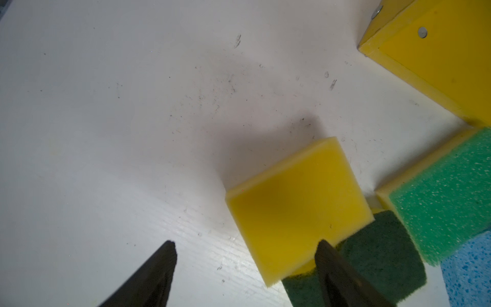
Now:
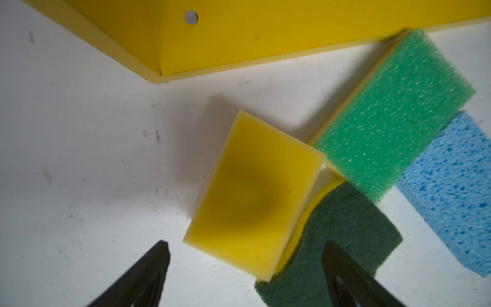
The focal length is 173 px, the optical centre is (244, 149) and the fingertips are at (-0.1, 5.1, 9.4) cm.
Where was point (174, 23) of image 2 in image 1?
[409, 26]
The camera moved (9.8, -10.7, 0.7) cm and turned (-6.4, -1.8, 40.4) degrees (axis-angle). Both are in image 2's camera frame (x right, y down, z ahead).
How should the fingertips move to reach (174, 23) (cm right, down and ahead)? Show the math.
Same point in image 1: (409, 26)
Lens distortion: small
With the camera's turn undone = (409, 26) rotated by (6.4, 1.8, -40.4) degrees = (295, -104)
Disparity in y = -104 - 23 = -127 px
Pixels from centre = -104 - 149 = -253 px
Depth = (focal length · move down - pixels from centre · move ahead) / disparity = (173 · (-10.7) - (-253) · 0.7) / (-127) = (-1851.1 - (-177.1)) / (-127) = -1674 / (-127) = 13.2 cm
Right of the camera ≈ -5.3 cm
Down from the camera ≈ -9.1 cm
From the fingertips = (right, down, depth) - fingertips = (-5.3, -9.1, 13.2) - (-0.1, 5.1, 9.4) = (-5.2, -14.2, 3.8) cm
Would closing now pinch that exact spot? no
